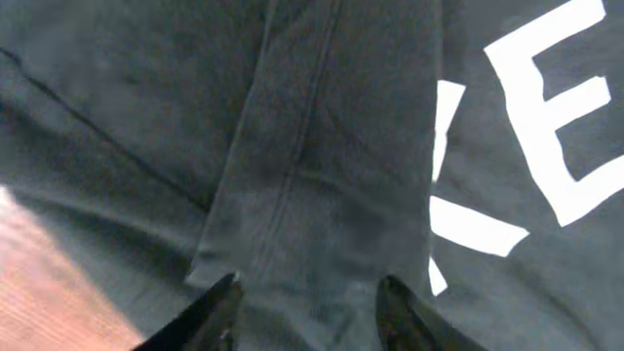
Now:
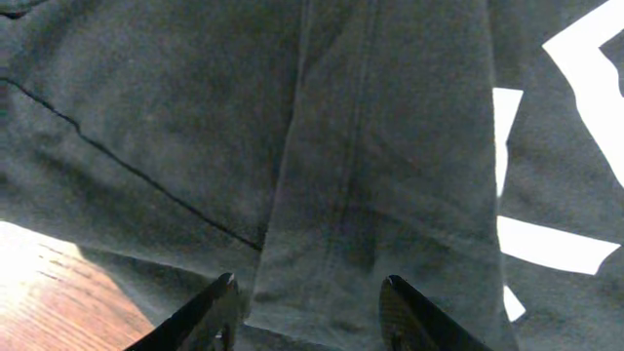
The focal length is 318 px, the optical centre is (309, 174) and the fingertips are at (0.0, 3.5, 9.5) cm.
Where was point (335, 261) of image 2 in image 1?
[281, 225]
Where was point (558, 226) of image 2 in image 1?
[480, 210]
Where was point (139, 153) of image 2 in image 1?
[90, 101]
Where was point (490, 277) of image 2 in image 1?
[420, 250]
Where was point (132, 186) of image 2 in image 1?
[78, 134]
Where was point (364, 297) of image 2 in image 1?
[304, 261]
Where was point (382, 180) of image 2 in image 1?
[332, 152]
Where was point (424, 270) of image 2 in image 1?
[363, 239]
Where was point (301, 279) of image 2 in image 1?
[247, 240]
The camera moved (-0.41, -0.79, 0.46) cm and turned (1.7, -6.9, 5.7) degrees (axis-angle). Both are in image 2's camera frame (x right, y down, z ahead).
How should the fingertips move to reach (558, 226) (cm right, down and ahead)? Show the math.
Match in image 1: (480, 210)
Lens distortion: small
Without the rotation = (480, 210) rotated by (-1.7, 6.9, -5.7) degrees = (537, 202)
Disparity in y = 202 − 226 = -24 px
Pixels from centre = 202 − 174 = 28 px
Depth = (focal length × move down − pixels from centre × move ahead) ÷ disparity = (318 × (-0.79) − 28 × 0.46) ÷ (-24) = (-251.22 − 12.88) ÷ (-24) = -264.1 ÷ (-24) = 11.0 cm
Right of the camera = (x − centre x) × depth ÷ focal length = (558 − 309) × 11.0 ÷ 318 = 8.6 cm
Down from the camera = (y − centre y) × depth ÷ focal length = (226 − 174) × 11.0 ÷ 318 = 1.8 cm
From the fingertips = (right, down, depth) − fingertips = (8.6, 1.8, 11.0) − (0.0, 3.5, 9.5) = (8.6, -1.7, 1.5) cm
Between the fingers? no
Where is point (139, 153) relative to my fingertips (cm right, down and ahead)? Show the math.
Match in image 1: (90, 101)
Lens distortion: small
Without the rotation = (90, 101) rotated by (-1.7, 6.9, -5.7) degrees = (138, 134)
Disparity in y = 134 − 153 = -19 px
Pixels from centre = 134 − 174 = -40 px
Depth = (focal length × move down − pixels from centre × move ahead) ÷ disparity = (318 × (-0.79) − (-40) × 0.46) ÷ (-19) = (-251.22 − (-18.4)) ÷ (-19) = -232.82 ÷ (-19) = 12.3 cm
Right of the camera = (x − centre x) × depth ÷ focal length = (139 − 309) × 12.3 ÷ 318 = -6.6 cm
Down from the camera = (y − centre y) × depth ÷ focal length = (153 − 174) × 12.3 ÷ 318 = -0.8 cm
From the fingertips = (right, down, depth) − fingertips = (-6.6, -0.8, 12.3) − (0.0, 3.5, 9.5) = (-6.6, -4.3, 2.8) cm
Between the fingers? no
